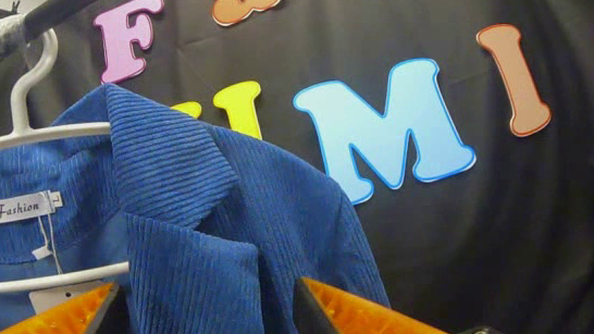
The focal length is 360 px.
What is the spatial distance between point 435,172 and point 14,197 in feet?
2.14

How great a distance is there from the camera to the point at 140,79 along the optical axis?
79.5 centimetres

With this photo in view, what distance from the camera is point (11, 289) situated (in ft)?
0.44

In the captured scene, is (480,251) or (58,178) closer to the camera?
(58,178)

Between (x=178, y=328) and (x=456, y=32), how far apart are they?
802 mm

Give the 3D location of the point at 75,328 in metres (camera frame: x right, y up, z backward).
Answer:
(-0.073, -0.070, -0.096)

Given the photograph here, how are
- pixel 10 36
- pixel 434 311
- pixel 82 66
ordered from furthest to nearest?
pixel 82 66
pixel 434 311
pixel 10 36

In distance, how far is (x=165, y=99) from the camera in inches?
30.39

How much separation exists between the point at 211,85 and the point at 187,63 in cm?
10.2

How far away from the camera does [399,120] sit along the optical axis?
672mm

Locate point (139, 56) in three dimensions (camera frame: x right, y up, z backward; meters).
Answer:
(-0.404, 0.330, -0.802)

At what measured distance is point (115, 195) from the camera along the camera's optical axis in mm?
181

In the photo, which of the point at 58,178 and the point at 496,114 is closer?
the point at 58,178

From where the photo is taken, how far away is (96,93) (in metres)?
0.17

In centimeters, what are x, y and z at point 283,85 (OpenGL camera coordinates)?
(-2.5, 19.8, -73.3)

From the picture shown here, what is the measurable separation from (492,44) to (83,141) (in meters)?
0.80

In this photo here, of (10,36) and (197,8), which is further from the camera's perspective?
(197,8)

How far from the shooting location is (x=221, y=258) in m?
0.16

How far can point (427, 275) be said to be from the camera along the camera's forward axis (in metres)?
0.61

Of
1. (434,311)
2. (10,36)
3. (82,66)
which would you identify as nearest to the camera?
(10,36)

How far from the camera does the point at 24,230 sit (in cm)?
14.9

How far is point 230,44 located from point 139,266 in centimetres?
74.2

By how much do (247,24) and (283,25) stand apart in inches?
3.61
